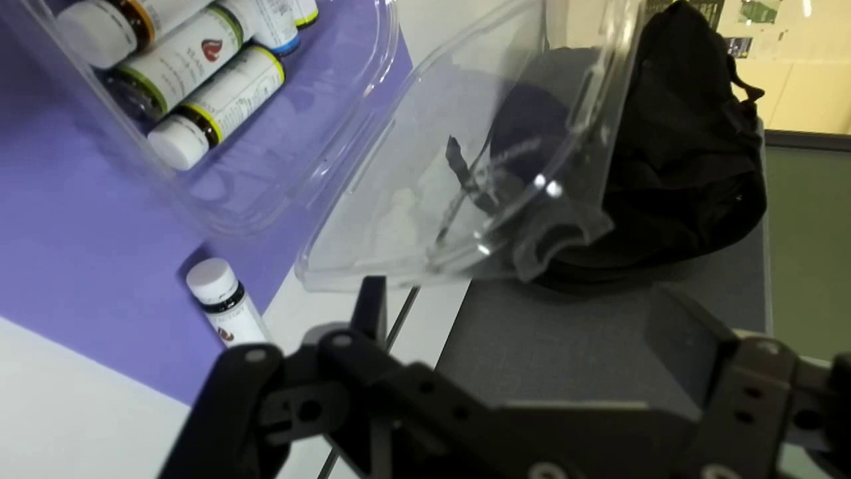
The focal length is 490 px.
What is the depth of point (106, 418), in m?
0.232
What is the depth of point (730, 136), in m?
0.636
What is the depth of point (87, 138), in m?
0.200
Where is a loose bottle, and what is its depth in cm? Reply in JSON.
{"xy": [229, 303], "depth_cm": 25.8}
